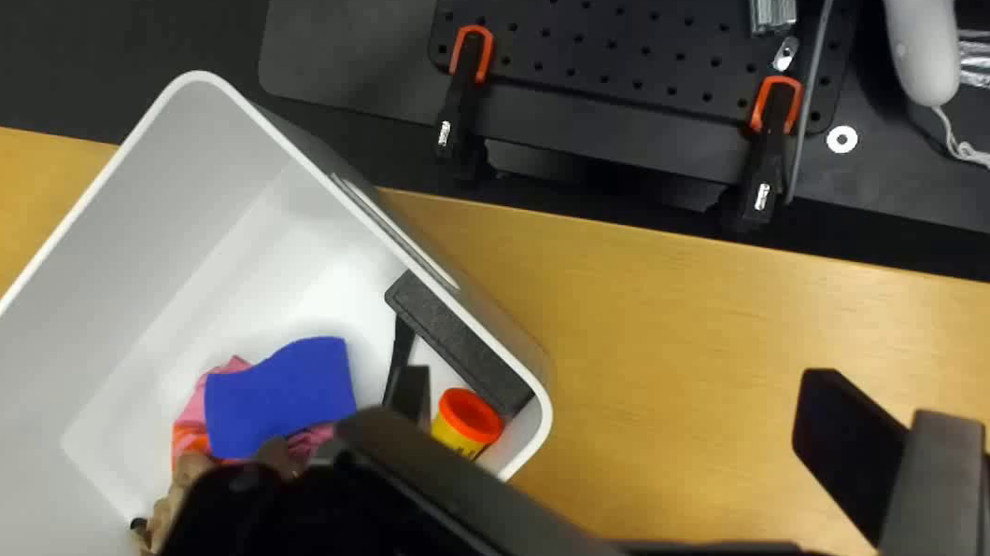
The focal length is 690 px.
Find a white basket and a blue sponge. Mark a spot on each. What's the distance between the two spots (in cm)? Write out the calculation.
White basket: at (227, 251), depth ~ 55.9 cm
Blue sponge: at (269, 400), depth ~ 52.1 cm
Offset in the image plane ~ 12.5 cm
Depth offset = 55.9 - 52.1 = 3.8 cm
Straight-line distance = sqrt(offset in the image plane**2 + depth offset**2) = sqrt(12.5**2 + 3.8**2) = 13.1 cm
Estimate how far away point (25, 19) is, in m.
1.527
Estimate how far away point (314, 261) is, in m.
0.548
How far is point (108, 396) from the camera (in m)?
0.589
